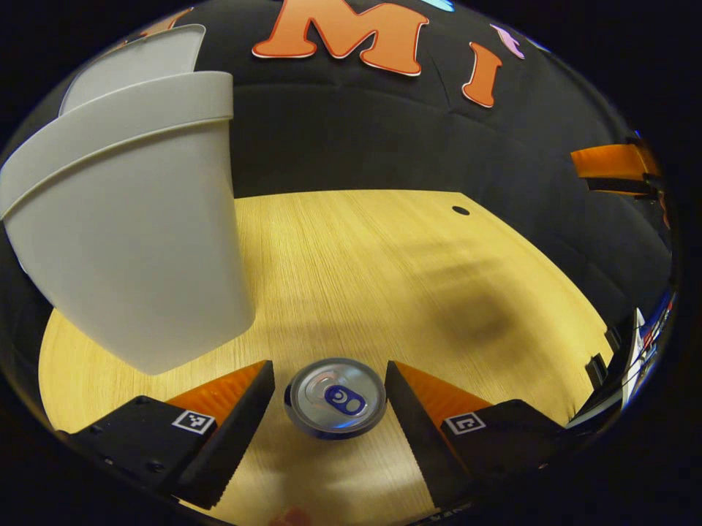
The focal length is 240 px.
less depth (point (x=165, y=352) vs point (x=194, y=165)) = Point (x=194, y=165).
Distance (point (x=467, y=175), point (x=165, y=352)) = 0.903 m.
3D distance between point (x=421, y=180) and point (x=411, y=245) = 0.331 m.
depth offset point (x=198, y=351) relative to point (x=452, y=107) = -0.239 m.
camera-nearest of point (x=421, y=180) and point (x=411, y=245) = Point (x=411, y=245).
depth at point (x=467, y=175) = 0.678 m.
